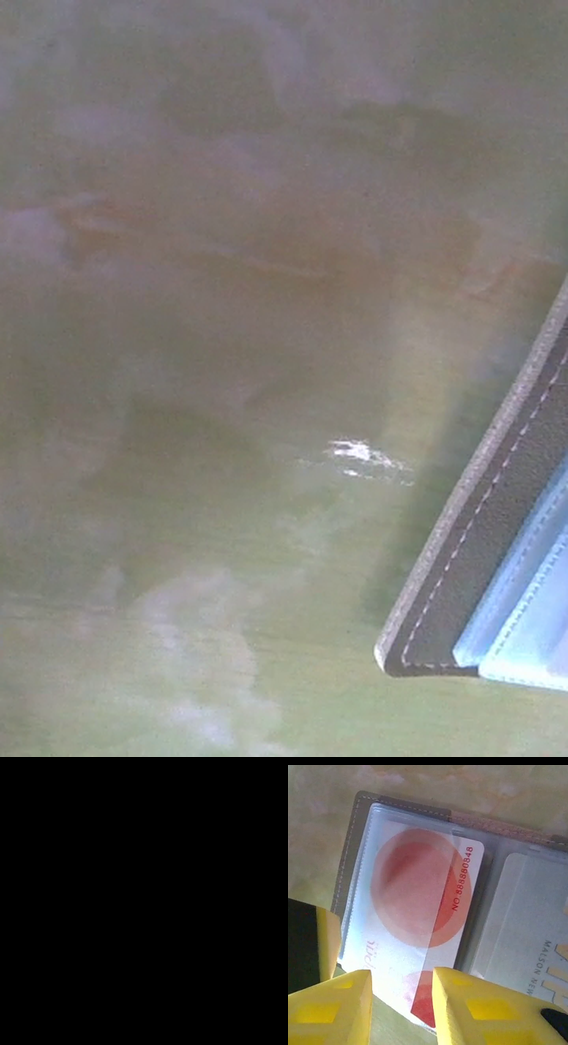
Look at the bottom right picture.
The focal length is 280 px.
Would moving the gripper 30mm in its pointing direction leave it still before the pale credit card located at (417, 885)? Write 1 for yes and 0 for no.
1
How big a vertical shift, in the tool frame, aims the gripper at the grey card located at (555, 944), in mm? Digits only. Count up as positive.
7
does the gripper need to shift left to line up with the grey card located at (555, 944)
Write 1 for yes and 0 for no.
0
how far till the fingertips are even with the grey card located at (555, 944)
Answer in mm. Digits only.
10
I'm the arm. In my wrist camera, how far is the pale credit card located at (417, 885) above or below where I'm pointing, in mm? Digits only. Count up as positive.
11
